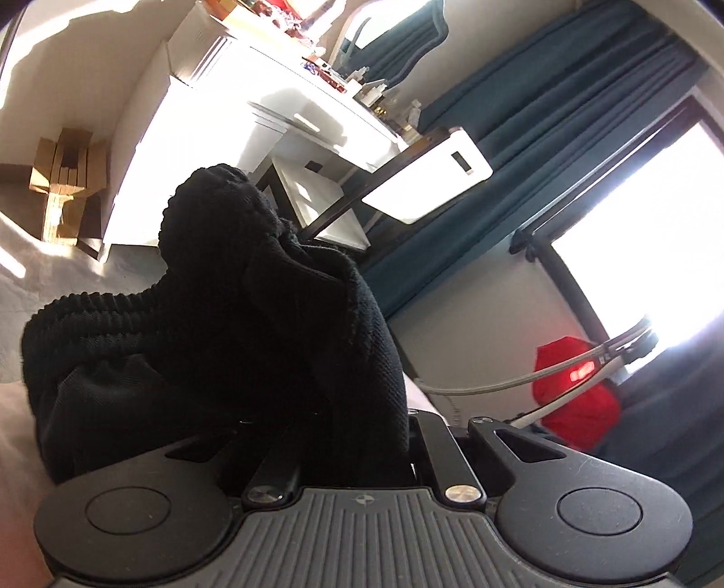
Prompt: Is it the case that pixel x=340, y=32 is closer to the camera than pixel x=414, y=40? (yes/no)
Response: Yes

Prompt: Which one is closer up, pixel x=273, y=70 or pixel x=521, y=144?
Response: Pixel x=273, y=70, I think.

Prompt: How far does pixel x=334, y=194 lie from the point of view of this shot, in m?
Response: Close to 1.247 m.

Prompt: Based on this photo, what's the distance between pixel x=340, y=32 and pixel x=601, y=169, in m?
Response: My estimate is 1.261 m.

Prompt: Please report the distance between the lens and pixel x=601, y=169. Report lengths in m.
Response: 1.198 m.

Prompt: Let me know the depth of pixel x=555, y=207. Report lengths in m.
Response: Roughly 1.347 m from the viewpoint.

